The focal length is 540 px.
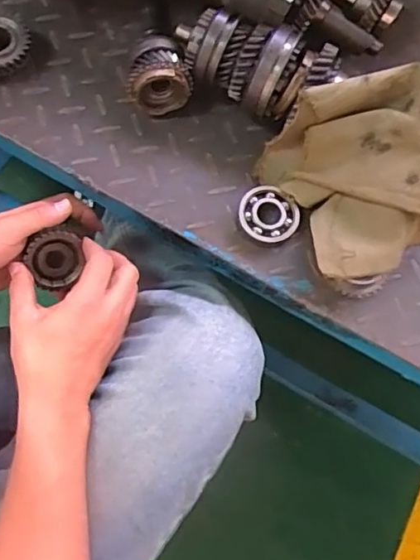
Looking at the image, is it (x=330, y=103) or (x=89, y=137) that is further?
(x=89, y=137)

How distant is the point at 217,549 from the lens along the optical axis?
104.2 cm

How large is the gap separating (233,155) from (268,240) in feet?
0.30

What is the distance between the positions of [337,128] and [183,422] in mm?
268

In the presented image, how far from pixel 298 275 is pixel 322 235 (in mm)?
42

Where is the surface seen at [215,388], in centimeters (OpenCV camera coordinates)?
(0.4, 8.4, 43.9)

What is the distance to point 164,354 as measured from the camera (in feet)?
1.46

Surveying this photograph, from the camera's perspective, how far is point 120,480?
0.44m

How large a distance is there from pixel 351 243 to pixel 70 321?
0.23 metres

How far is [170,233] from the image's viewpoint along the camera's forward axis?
0.48 meters

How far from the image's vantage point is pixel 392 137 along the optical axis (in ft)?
1.41

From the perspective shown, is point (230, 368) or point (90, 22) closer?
point (230, 368)

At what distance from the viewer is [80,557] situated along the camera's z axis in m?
0.42

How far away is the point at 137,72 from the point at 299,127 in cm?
14.7

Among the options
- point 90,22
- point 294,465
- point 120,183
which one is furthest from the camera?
point 294,465

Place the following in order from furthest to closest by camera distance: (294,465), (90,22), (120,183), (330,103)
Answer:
1. (294,465)
2. (90,22)
3. (120,183)
4. (330,103)

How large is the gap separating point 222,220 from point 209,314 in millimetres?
82

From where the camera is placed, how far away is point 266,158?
495mm

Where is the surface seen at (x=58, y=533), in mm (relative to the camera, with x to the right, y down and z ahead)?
(-111, 184, 412)

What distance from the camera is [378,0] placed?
18.41 inches

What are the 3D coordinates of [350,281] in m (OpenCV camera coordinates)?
(0.110, 0.000, 0.439)

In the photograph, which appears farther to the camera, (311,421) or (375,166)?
(311,421)

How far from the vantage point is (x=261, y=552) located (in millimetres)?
1040
